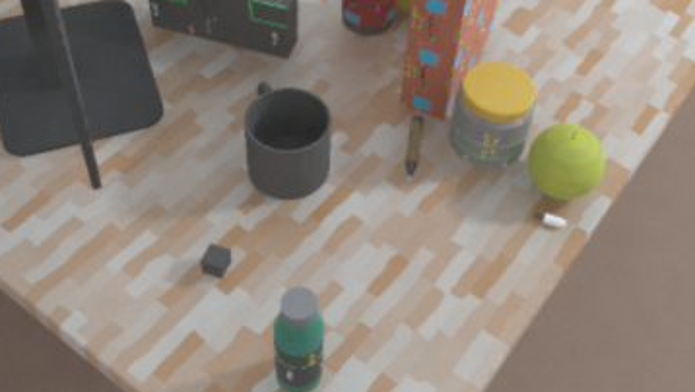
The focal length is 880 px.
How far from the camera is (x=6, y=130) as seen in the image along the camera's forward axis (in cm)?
98.4

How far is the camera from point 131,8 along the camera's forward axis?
3.629 feet

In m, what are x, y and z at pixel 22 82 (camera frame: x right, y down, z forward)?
(-0.365, -0.130, 1.026)

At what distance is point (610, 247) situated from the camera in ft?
6.153

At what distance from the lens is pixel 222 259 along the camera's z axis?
34.80 inches

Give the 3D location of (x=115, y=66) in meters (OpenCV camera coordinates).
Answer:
(-0.268, -0.152, 1.046)

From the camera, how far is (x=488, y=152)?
959 millimetres

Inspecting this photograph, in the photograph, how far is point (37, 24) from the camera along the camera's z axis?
3.094ft

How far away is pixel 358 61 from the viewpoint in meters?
1.082

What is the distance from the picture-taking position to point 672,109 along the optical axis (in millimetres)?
1054

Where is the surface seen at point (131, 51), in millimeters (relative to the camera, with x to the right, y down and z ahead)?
(-255, -173, 1062)

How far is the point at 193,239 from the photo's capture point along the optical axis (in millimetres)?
922
